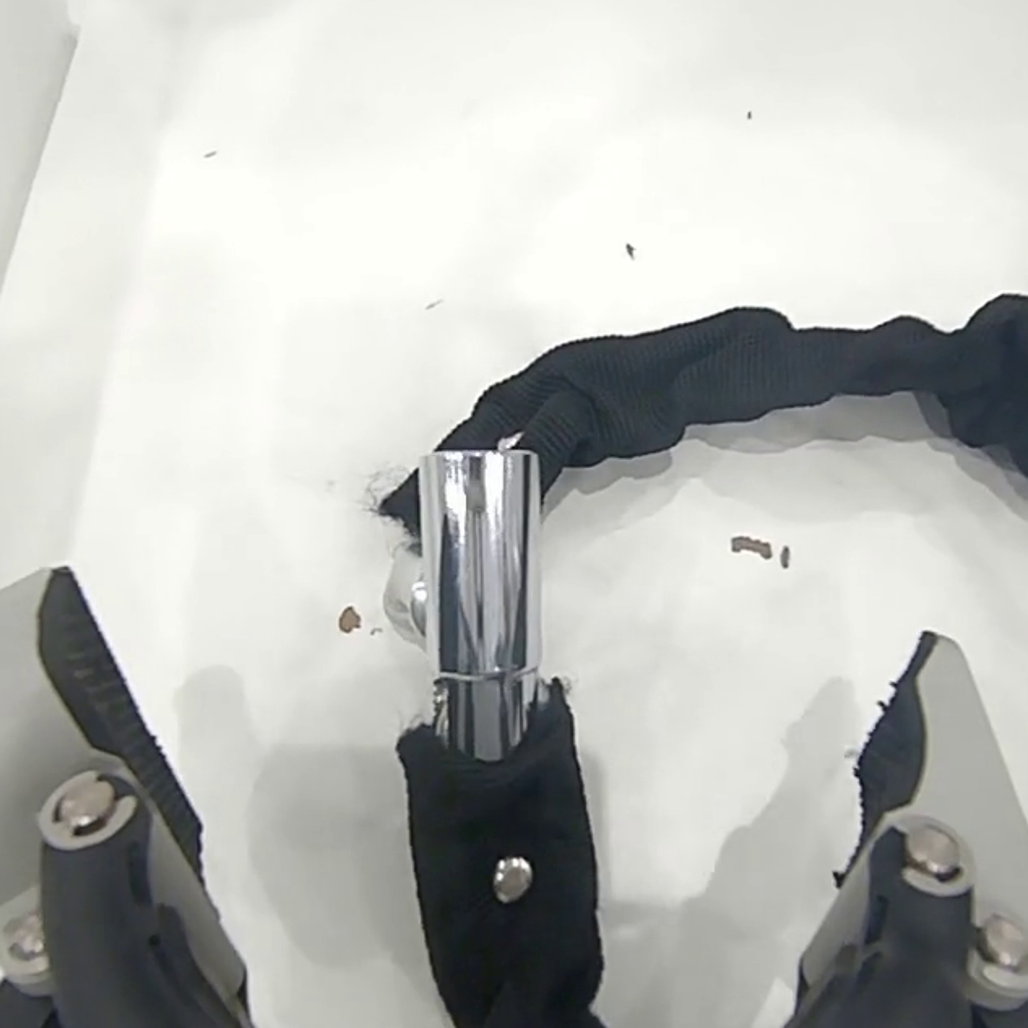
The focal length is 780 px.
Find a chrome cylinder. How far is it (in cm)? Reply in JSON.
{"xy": [483, 512], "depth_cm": 11.6}
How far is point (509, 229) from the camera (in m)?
0.184
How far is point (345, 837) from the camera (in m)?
0.144
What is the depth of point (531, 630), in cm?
12.2
